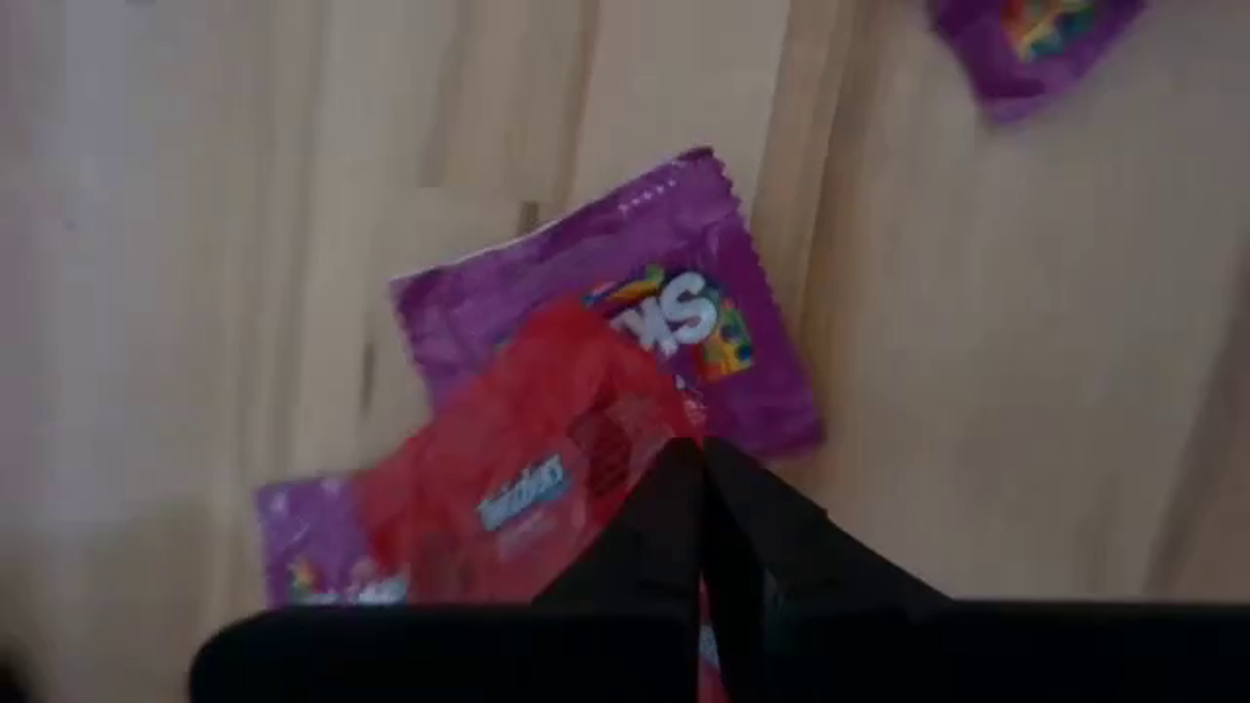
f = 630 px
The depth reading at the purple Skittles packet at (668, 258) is 13.7 cm.
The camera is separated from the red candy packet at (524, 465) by 13.1 cm.
